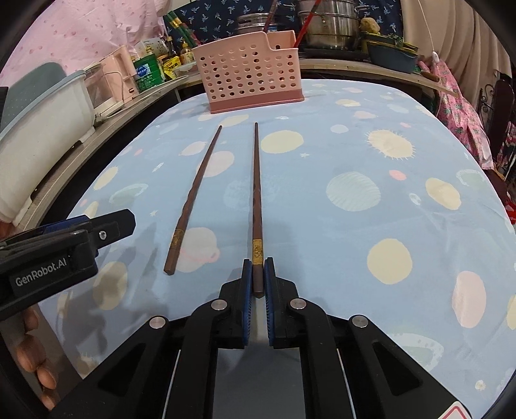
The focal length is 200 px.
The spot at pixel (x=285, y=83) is 1.4 in above the table.
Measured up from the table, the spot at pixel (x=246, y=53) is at 4.1 in.
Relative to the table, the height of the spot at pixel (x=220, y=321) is 1.8 in.
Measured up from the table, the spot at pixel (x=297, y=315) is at 1.6 in.
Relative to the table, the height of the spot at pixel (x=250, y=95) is 0.8 in.
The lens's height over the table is 4.7 in.
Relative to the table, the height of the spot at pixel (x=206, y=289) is 0.0 in.
